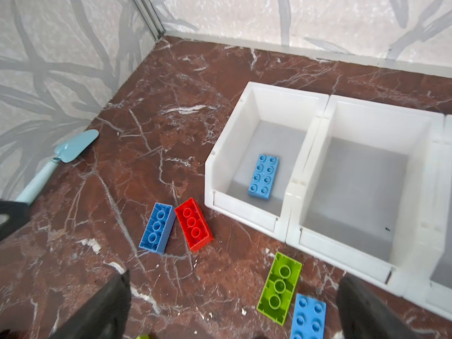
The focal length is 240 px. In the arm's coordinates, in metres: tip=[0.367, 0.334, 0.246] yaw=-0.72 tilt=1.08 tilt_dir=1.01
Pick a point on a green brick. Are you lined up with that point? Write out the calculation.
Green brick: pixel (285, 270)
Going straight down, the gripper lands at: (283, 307)
Error right in the picture ≈ 0.007 m
Error up in the picture ≈ 0.036 m
Picture right, in the arm's axes = (cos(yaw), sin(yaw)) = (cos(-0.72), sin(-0.72)) = (0.752, -0.659)
Picture up, in the arm's axes = (-sin(yaw), cos(yaw)) = (0.659, 0.752)
Move = error right × picture right + error up × picture up = 0.007 × (0.752, -0.659) + 0.036 × (0.659, 0.752) = (0.029, 0.022) m
Target = tip + move = (0.367, 0.334) + (0.029, 0.022) = (0.396, 0.356) m
Length of the move = √(0.029² + 0.022²) = 0.036 m
Lined up (within 0.02 m)? 0.036 ≥ 0.02, so no
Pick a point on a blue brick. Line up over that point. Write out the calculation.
Blue brick: pixel (266, 165)
Going straight down, the gripper lands at: (283, 307)
Error right in the picture ≈ -0.004 m
Error up in the picture ≈ 0.171 m
Picture right, in the arm's axes = (cos(yaw), sin(yaw)) = (cos(-0.72), sin(-0.72)) = (0.752, -0.659)
Picture up, in the arm's axes = (-sin(yaw), cos(yaw)) = (0.659, 0.752)
Move = error right × picture right + error up × picture up = -0.004 × (0.752, -0.659) + 0.171 × (0.659, 0.752) = (0.110, 0.131) m
Target = tip + move = (0.367, 0.334) + (0.110, 0.131) = (0.477, 0.465) m
Length of the move = √(0.110² + 0.131²) = 0.171 m
Lined up already (within 0.02 m)? 0.171 ≥ 0.02, so no
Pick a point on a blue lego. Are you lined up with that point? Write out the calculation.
Blue lego: pixel (160, 224)
Going straight down, the gripper lands at: (283, 307)
Error right in the picture ≈ -0.168 m
Error up in the picture ≈ 0.101 m
Picture right, in the arm's axes = (cos(yaw), sin(yaw)) = (cos(-0.72), sin(-0.72)) = (0.752, -0.659)
Picture up, in the arm's axes = (-sin(yaw), cos(yaw)) = (0.659, 0.752)
Move = error right × picture right + error up × picture up = -0.168 × (0.752, -0.659) + 0.101 × (0.659, 0.752) = (-0.060, 0.187) m
Target = tip + move = (0.367, 0.334) + (-0.060, 0.187) = (0.307, 0.521) m
Length of the move = √((-0.060)² + 0.187²) = 0.196 m
Lined up (within 0.02 m)? 0.196 ≥ 0.02, so no
